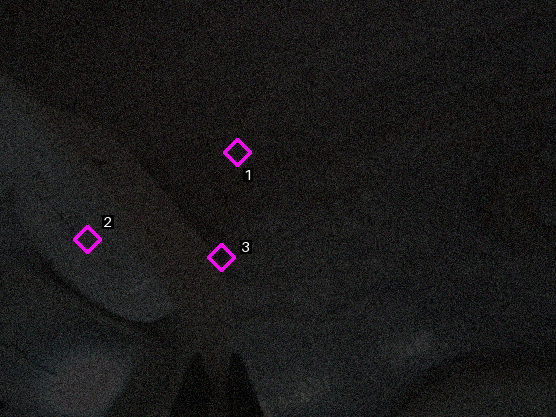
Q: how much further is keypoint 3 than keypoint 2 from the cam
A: ~4 cm
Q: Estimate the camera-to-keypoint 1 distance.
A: ~14 cm
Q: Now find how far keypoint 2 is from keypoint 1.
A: ~8 cm
